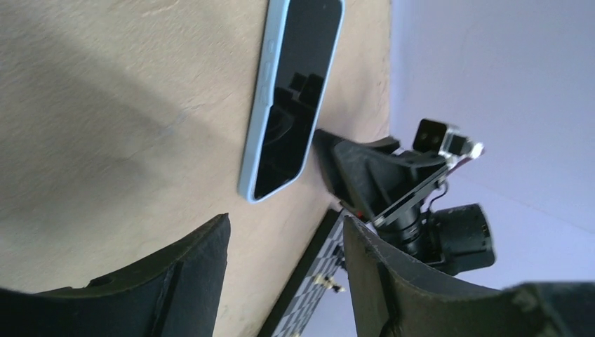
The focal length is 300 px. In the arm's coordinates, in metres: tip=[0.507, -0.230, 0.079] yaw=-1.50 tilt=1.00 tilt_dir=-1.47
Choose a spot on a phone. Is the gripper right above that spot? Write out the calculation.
Phone: pixel (302, 26)
Going straight down, the gripper lands at: (192, 168)
Error right in the picture ~ 0.092 m
Error up in the picture ~ 0.053 m
Picture right, in the arm's axes = (cos(yaw), sin(yaw)) = (cos(-1.50), sin(-1.50)) = (0.071, -0.997)
Picture up, in the arm's axes = (-sin(yaw), cos(yaw)) = (0.997, 0.071)
Move = error right * picture right + error up * picture up = 0.092 * (0.071, -0.997) + 0.053 * (0.997, 0.071) = (0.059, -0.088) m
New position = tip + move = (0.507, -0.230) + (0.059, -0.088) = (0.566, -0.318) m
Distance to move = sqrt(0.059**2 + (-0.088)**2) = 0.106 m
Lined up (within 0.02 m)? 0.106 >= 0.02, so no
